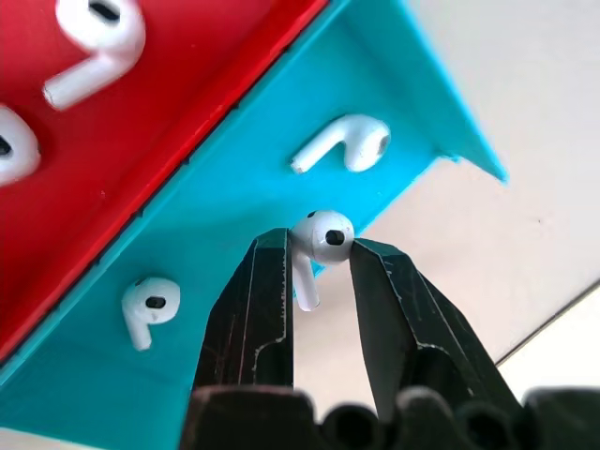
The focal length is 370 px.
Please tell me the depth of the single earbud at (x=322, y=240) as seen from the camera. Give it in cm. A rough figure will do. 10
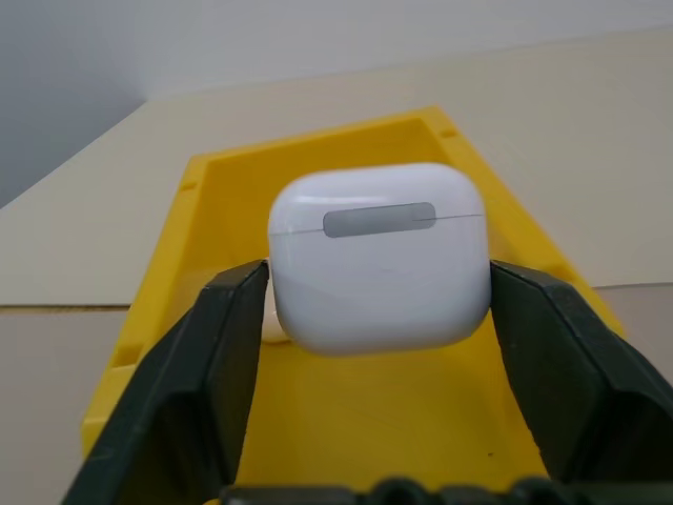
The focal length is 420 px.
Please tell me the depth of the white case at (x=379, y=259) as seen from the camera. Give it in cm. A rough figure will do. 9
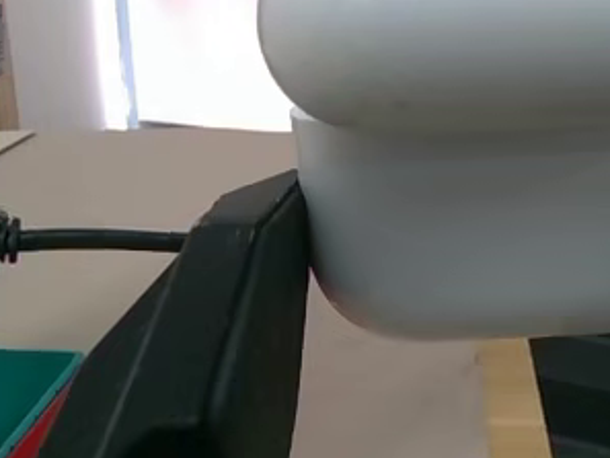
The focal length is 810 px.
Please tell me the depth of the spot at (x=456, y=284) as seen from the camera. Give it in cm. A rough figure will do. 9
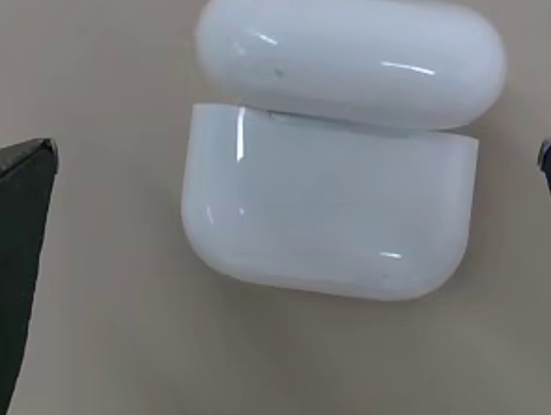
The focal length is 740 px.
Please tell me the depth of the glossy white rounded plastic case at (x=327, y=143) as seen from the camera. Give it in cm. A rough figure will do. 12
